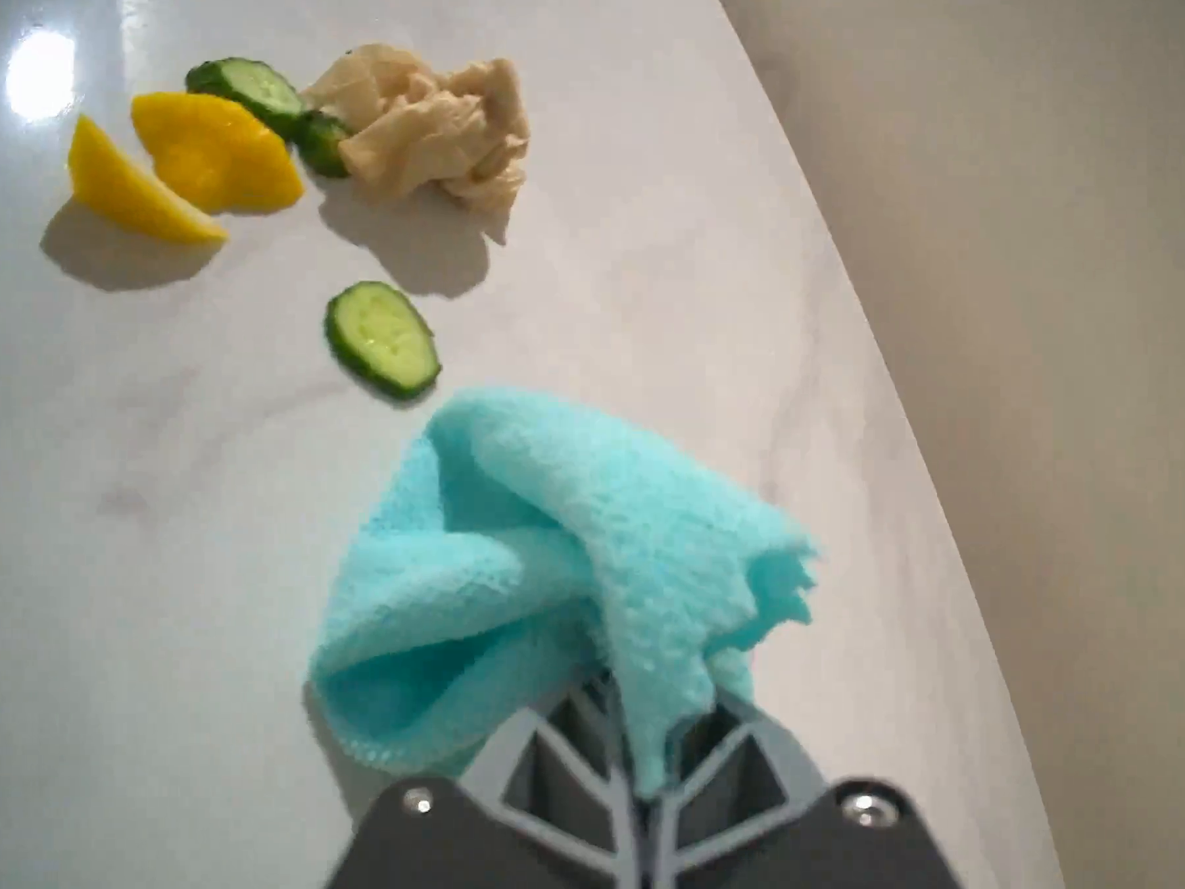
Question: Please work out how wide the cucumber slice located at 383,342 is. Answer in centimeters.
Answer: 3.1 cm.

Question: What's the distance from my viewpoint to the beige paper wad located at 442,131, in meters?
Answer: 0.161 m.

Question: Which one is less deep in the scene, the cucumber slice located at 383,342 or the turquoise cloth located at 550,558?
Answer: The turquoise cloth.

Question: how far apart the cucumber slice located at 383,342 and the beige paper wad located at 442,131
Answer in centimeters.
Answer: 6.0 cm.

